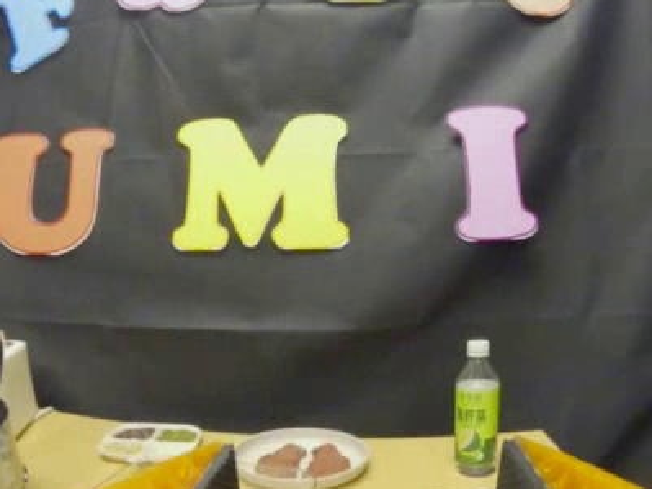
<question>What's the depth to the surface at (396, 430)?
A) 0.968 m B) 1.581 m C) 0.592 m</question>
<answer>A) 0.968 m</answer>
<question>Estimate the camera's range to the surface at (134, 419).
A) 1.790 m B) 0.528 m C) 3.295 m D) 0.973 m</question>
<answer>D) 0.973 m</answer>
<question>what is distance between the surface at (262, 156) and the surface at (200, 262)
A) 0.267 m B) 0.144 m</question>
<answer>A) 0.267 m</answer>
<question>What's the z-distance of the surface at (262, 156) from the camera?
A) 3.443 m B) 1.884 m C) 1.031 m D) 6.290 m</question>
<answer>C) 1.031 m</answer>
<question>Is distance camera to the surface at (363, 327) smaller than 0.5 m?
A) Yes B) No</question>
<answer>B) No</answer>
